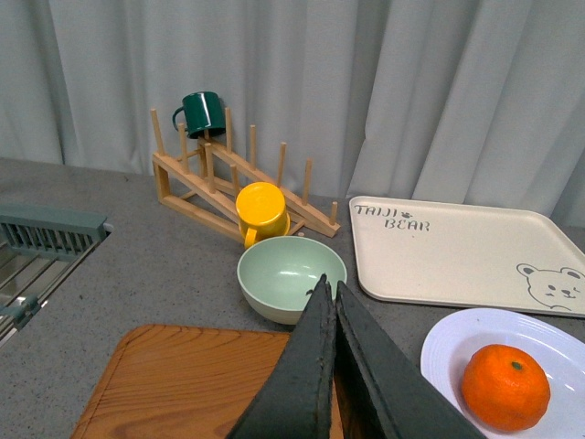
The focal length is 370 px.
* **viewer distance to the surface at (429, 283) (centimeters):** 53.9
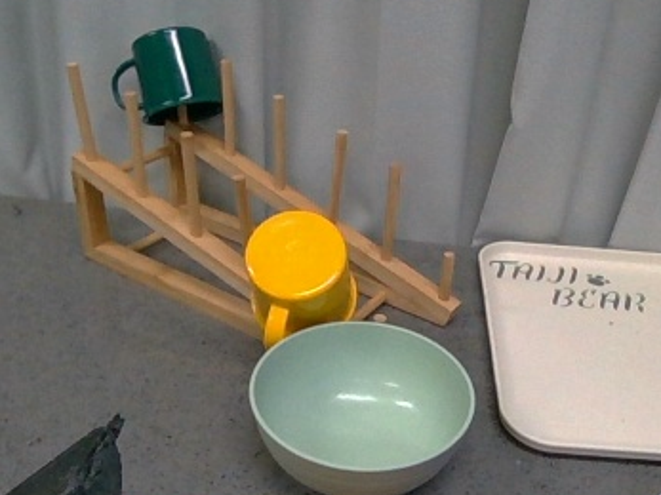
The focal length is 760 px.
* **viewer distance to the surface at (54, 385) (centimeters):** 54.7
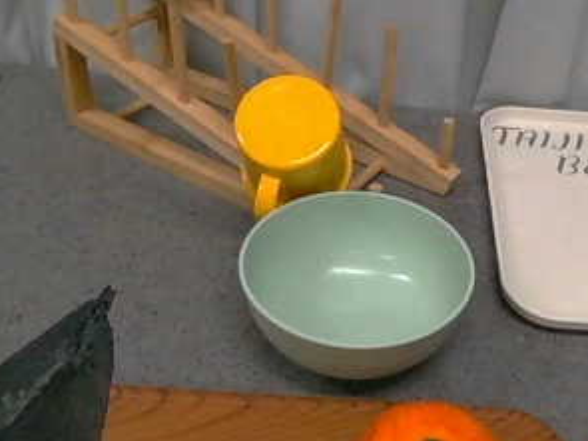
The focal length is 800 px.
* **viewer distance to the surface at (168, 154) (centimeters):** 64.7
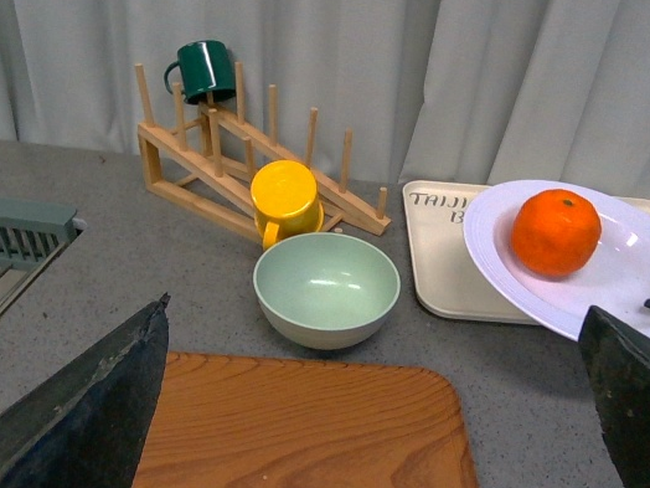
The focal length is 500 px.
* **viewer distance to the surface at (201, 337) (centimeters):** 47.1
